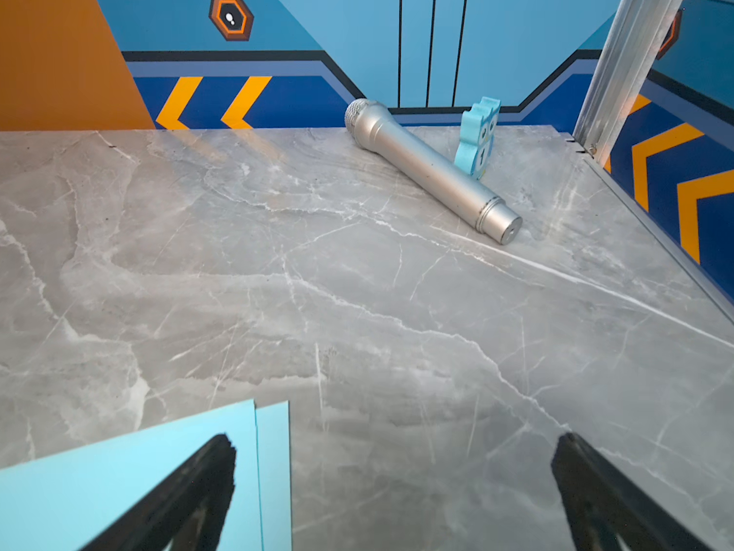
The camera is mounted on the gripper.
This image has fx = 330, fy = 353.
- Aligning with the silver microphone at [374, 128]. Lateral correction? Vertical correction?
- 3 cm left / 5 cm up
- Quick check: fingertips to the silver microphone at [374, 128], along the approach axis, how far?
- 31 cm
